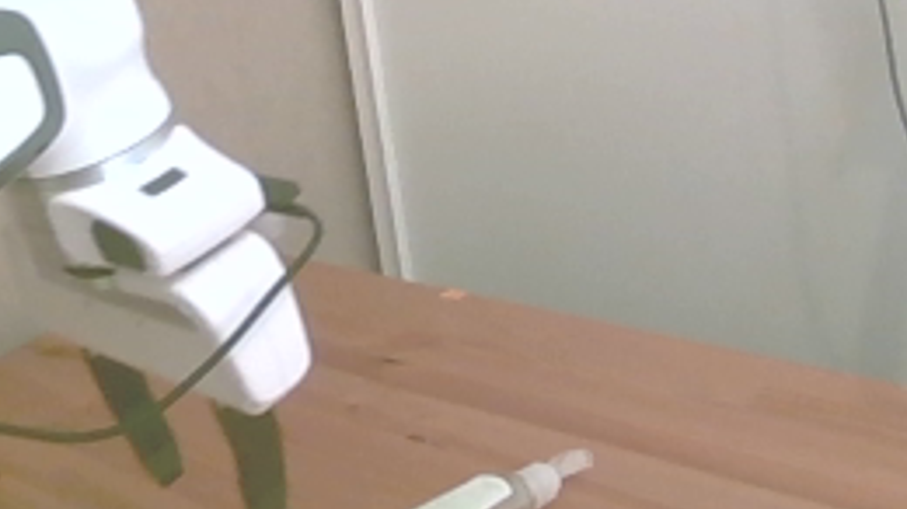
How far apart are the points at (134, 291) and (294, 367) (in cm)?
9.1
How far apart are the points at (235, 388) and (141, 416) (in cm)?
13.9
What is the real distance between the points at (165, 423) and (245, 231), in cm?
18.5
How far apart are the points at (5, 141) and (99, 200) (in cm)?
6.5
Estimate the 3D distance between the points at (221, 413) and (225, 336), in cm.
7.8
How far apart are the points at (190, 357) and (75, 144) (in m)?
0.12
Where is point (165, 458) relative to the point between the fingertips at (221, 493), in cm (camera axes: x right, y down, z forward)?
-3.4, -1.3, 2.1
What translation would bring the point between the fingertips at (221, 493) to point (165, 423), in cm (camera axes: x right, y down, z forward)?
-3.4, -3.3, 1.9
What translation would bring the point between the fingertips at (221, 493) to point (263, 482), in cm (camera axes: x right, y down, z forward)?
2.9, -1.9, -4.8
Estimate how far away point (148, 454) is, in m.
0.75
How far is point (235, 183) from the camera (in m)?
0.62
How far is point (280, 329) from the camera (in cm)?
62.6
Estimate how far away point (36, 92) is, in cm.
57.2
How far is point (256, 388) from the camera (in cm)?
61.9
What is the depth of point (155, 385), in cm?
74.9
